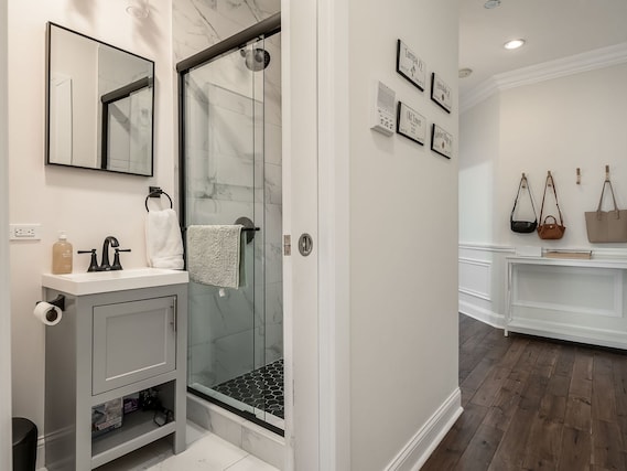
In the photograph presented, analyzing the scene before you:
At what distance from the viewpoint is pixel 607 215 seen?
10.2ft

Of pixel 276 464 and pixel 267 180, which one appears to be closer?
pixel 276 464

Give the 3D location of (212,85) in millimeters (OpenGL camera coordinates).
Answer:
(-630, 936, -2222)

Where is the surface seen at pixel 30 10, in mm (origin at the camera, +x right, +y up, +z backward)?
(-1324, 1053, -1700)

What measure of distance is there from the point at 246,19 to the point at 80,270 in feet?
6.72

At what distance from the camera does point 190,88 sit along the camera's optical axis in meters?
2.24

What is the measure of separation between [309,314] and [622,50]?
12.8ft

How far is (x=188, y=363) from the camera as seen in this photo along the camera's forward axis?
7.14 ft

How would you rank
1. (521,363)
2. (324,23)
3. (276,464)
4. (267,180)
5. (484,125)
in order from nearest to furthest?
(324,23) → (276,464) → (267,180) → (521,363) → (484,125)

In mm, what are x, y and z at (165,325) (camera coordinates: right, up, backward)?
(-721, -442, -1753)

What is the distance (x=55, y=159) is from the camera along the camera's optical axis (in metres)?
1.76

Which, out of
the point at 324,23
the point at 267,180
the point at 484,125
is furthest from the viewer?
the point at 484,125

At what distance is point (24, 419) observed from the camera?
4.98 feet

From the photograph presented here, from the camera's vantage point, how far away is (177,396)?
1.79 meters

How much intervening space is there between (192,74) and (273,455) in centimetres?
219

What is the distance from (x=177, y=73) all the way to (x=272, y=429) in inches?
83.6

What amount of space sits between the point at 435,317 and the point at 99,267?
5.80 ft

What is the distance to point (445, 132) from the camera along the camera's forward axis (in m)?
1.87

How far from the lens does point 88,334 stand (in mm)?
1502

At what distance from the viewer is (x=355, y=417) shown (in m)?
1.21

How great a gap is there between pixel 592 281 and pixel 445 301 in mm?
2322

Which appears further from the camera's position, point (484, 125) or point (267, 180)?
point (484, 125)

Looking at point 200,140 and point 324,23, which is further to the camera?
point 200,140
